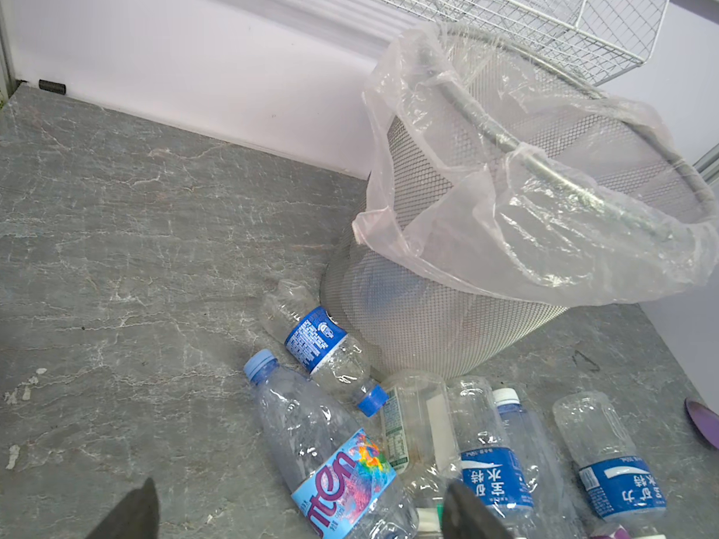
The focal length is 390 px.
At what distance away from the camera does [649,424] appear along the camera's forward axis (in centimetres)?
63.5

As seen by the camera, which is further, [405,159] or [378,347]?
[378,347]

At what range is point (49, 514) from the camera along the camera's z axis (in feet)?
0.825

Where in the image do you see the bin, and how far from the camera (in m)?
[451, 317], 0.378 m

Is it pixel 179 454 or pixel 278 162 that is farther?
pixel 278 162

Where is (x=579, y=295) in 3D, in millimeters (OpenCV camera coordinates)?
(138, 17, 283)

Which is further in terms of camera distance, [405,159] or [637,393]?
[637,393]

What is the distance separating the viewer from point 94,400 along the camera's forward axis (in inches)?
12.19

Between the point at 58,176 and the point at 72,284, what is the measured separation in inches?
6.30

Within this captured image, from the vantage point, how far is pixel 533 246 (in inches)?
10.48

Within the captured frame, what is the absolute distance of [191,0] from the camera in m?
0.514

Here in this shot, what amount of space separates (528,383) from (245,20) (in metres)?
0.608

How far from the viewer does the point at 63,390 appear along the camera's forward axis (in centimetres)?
30.3

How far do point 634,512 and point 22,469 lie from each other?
577mm

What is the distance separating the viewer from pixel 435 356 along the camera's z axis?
41.4 centimetres

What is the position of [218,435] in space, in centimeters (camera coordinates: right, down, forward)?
(-13.1, 14.5, 34.2)

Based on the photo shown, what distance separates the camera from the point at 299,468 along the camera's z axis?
1.049 ft

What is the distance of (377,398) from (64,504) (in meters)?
0.281
